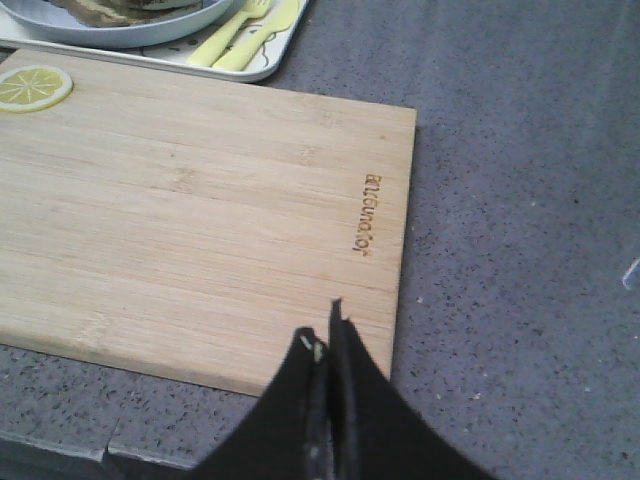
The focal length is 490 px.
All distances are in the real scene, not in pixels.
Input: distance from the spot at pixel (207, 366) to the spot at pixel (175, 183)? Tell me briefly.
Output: Roughly 12.9 centimeters in a straight line.
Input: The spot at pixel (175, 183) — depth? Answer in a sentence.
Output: The depth is 31.3 centimeters.
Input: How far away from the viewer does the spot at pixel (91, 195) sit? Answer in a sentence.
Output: The depth is 30.2 centimeters.
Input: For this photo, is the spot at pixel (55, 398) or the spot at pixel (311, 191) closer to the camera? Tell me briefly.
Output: Closer: the spot at pixel (55, 398)
